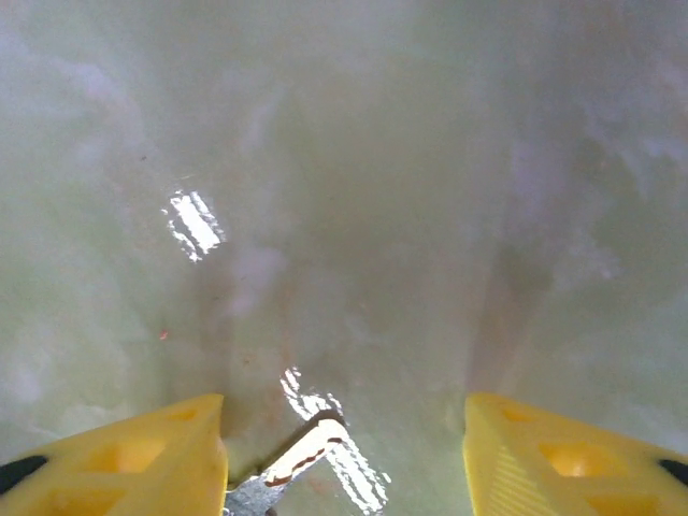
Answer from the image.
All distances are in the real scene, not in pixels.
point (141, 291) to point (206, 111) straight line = 3.8 centimeters.
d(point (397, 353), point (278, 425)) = 3.1 centimeters.
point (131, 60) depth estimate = 7.2 centimeters.
